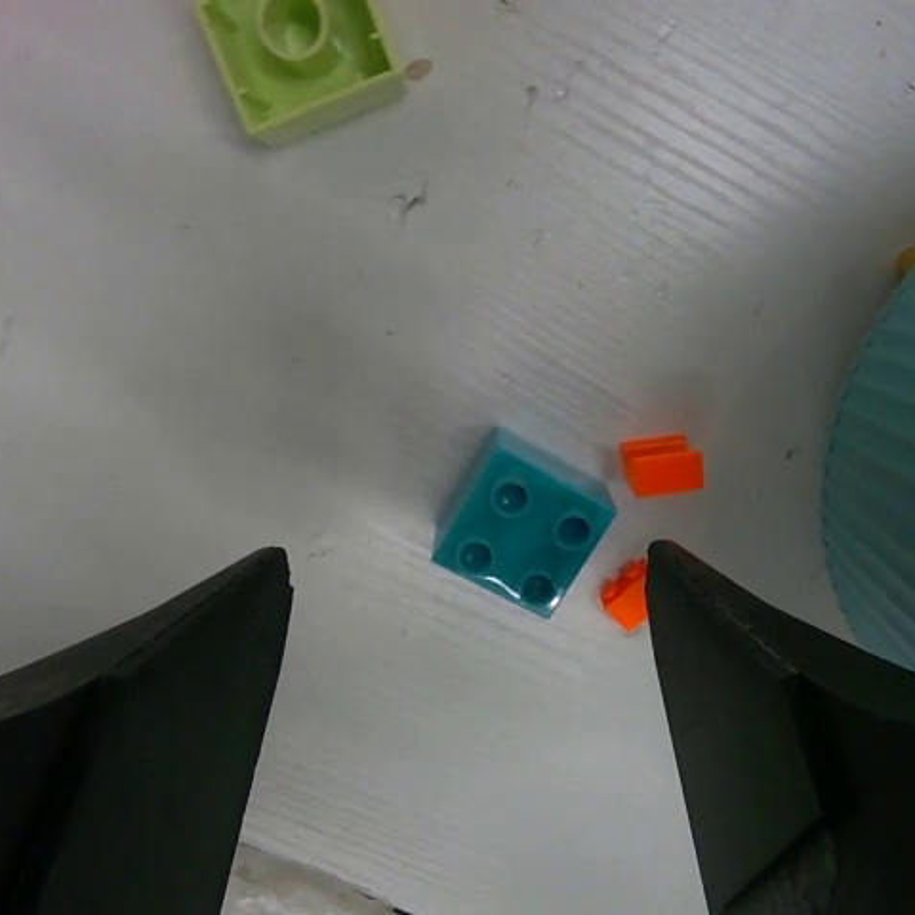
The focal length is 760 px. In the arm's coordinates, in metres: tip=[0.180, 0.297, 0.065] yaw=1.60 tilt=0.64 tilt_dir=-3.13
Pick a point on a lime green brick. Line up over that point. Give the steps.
Lime green brick: at (305, 65)
Going straight down, the gripper lands at: (469, 529)
Offset right in the image ≈ -0.028 m
Offset up in the image ≈ 0.095 m
Image right, in the arm's axes = (cos(yaw), sin(yaw)) = (cos(1.60), sin(1.60)) = (-0.029, 1.000)
Image up, in the arm's axes = (-sin(yaw), cos(yaw)) = (-1.000, -0.029)
Move = offset right * image right + offset up * image up = -0.028 * (-0.029, 1.000) + 0.095 * (-1.000, -0.029) = (-0.094, -0.031) m
Goal = tip + move = (0.180, 0.297) + (-0.094, -0.031) = (0.086, 0.266) m
Length of the move = sqrt((-0.094)^2 + (-0.031)^2) = 0.099 m
Lined up already (within 0.02 m)? 0.099 >= 0.02, so no
